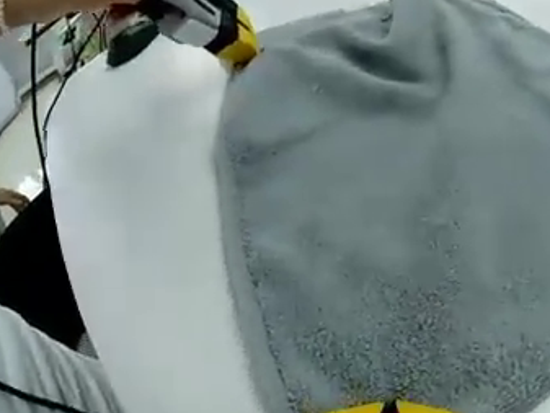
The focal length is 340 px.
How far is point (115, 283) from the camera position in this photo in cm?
18.1

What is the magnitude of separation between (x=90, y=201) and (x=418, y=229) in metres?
0.226

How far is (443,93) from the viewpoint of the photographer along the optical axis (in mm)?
191

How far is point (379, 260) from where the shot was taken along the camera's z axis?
5.52 inches

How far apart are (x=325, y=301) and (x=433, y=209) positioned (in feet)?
0.214

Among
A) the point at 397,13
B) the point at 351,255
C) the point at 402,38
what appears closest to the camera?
the point at 351,255

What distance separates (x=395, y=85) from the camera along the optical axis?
0.203m

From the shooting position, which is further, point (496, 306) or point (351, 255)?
point (351, 255)

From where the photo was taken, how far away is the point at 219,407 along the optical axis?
12.5 centimetres

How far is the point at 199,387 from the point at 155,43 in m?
0.435

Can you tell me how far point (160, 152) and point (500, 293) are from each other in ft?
0.747

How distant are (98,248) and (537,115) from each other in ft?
0.944

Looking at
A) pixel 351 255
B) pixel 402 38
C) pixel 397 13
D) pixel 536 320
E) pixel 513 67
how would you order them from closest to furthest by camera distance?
pixel 536 320
pixel 351 255
pixel 513 67
pixel 402 38
pixel 397 13

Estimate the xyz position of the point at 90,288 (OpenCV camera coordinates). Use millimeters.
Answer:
(-116, 43, 185)

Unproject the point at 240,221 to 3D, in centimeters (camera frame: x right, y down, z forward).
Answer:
(-1.8, 0.7, 17.7)

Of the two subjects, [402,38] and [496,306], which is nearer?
[496,306]

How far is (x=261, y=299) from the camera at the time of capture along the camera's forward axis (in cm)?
14.7

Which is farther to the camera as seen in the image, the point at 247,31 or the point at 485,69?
the point at 247,31

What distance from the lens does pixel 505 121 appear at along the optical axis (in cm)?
16.6

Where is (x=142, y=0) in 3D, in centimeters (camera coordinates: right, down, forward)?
(-9.9, -13.6, 19.0)

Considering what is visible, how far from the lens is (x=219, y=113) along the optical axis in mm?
248

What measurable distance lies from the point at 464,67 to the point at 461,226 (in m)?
0.133

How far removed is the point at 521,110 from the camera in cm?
16.8
